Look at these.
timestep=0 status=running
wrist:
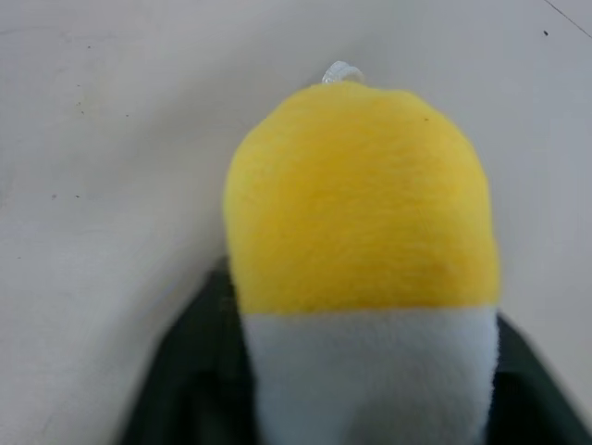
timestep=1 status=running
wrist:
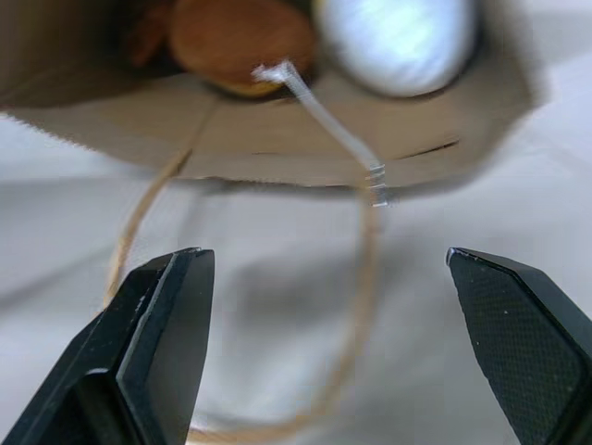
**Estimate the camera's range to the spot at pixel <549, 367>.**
62mm

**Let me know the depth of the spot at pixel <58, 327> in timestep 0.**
90mm

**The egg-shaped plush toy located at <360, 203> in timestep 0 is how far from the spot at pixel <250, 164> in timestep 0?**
22mm

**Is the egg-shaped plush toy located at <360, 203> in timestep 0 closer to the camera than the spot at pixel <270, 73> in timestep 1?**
yes

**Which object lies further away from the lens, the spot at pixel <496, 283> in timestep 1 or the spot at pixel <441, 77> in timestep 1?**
the spot at pixel <441, 77> in timestep 1

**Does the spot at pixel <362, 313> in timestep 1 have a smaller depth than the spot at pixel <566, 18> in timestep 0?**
yes

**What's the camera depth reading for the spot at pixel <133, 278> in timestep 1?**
72mm

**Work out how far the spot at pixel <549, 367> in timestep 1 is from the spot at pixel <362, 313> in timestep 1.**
68mm

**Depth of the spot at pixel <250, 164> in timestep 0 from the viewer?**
69mm

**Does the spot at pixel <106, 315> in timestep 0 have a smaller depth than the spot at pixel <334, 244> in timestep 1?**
yes

